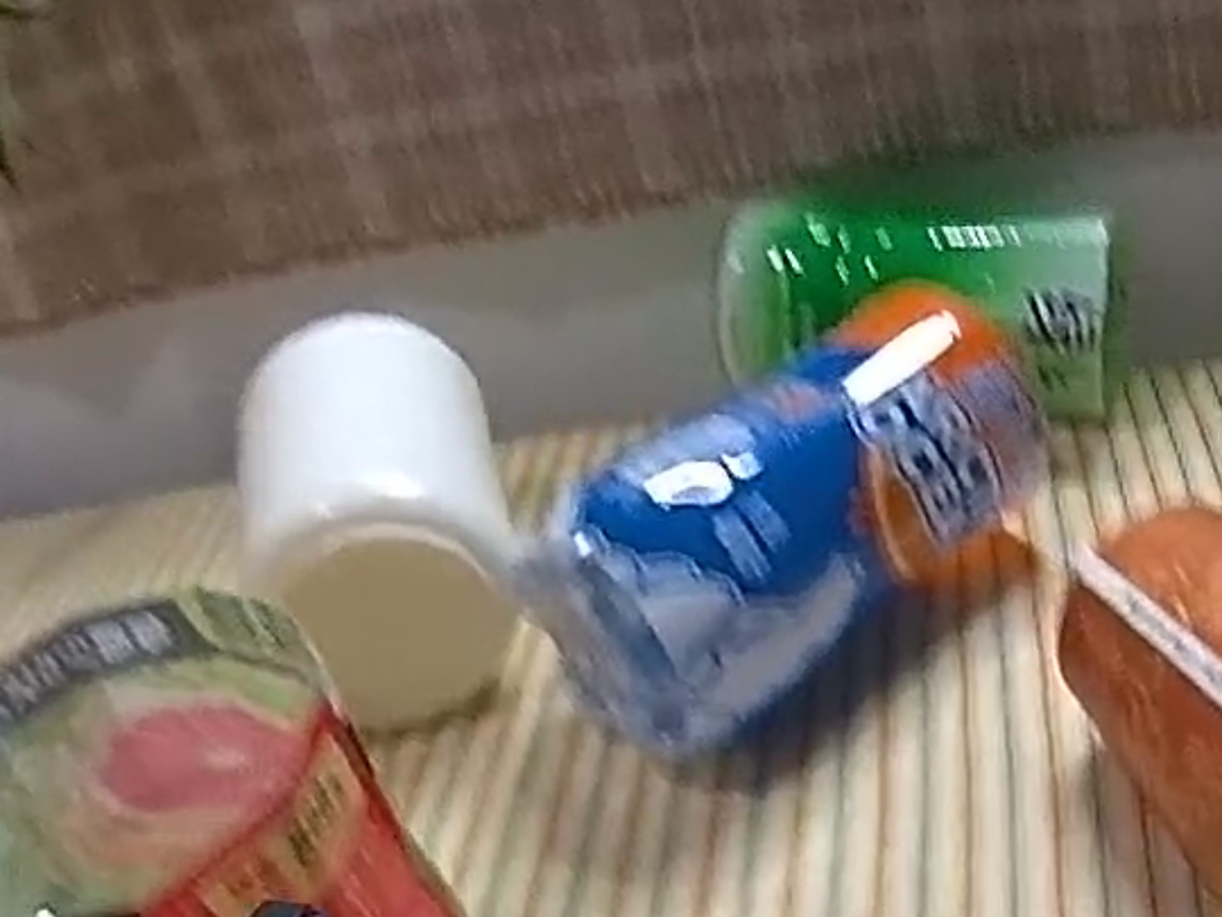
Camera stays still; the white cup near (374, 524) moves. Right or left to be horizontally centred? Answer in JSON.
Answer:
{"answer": "right"}
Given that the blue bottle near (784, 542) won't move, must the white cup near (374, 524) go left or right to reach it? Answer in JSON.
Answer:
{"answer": "right"}
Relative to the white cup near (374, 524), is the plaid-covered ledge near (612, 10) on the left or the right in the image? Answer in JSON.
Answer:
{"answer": "right"}
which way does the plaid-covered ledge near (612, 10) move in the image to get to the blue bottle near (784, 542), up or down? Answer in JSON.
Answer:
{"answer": "down"}
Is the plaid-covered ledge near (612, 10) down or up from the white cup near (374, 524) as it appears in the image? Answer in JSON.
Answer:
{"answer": "up"}
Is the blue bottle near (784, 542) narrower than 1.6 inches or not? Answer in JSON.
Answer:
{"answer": false}
